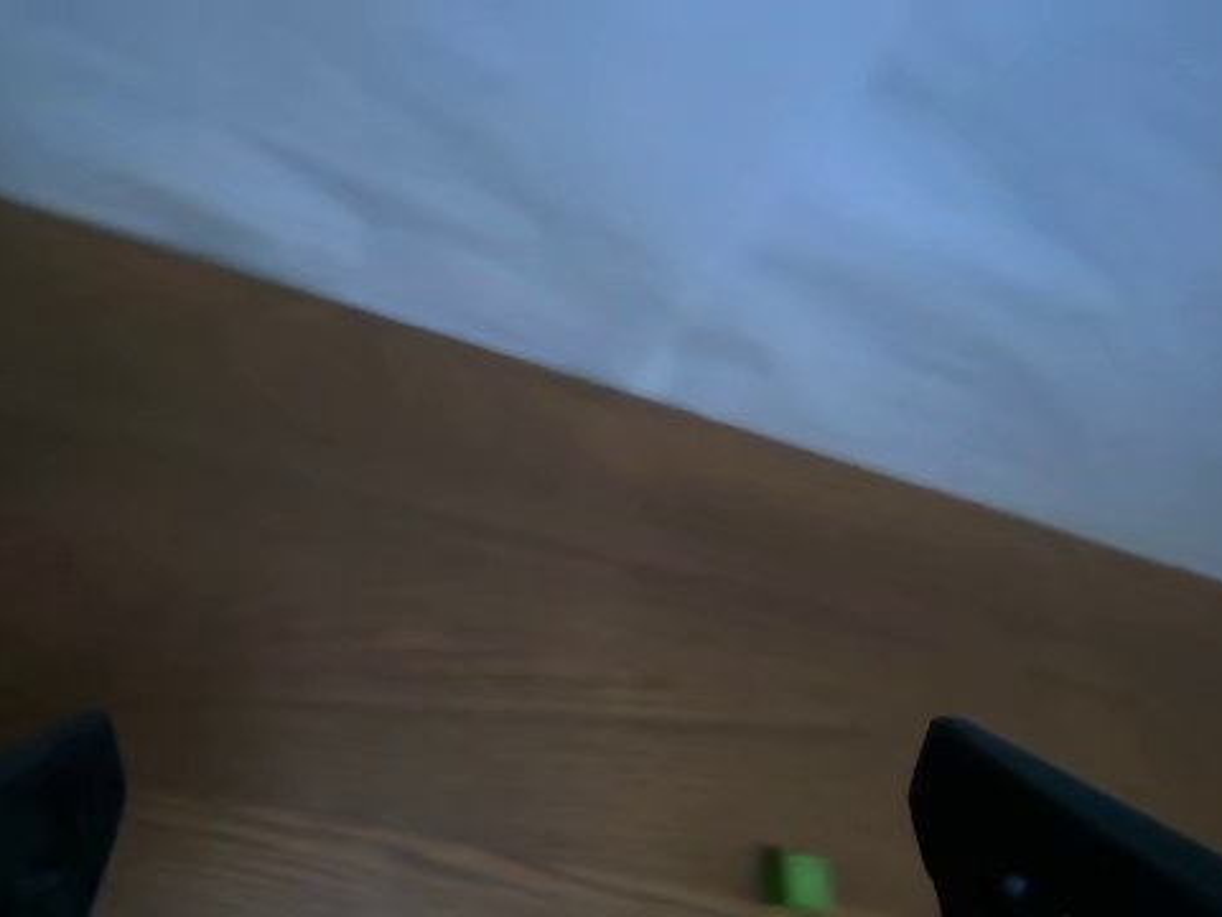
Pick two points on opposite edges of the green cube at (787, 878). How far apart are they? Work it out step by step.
Physical span ≈ 4.2 cm
Edge pixels: (759, 878), (833, 878)
Span in pixels = 833 - 759 = 74 px
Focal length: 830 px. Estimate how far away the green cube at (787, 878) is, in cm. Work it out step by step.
Distance = focal length * physical span / span in pixels = 830 * 4.2 / 74 = 47.1 cm
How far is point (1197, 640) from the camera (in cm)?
79.1
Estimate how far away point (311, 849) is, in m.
0.42
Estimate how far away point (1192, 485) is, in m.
0.76
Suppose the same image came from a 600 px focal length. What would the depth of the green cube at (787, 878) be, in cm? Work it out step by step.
Distance = focal length * physical span / span in pixels = 600 * 4.2 / 74 = 34.1 cm
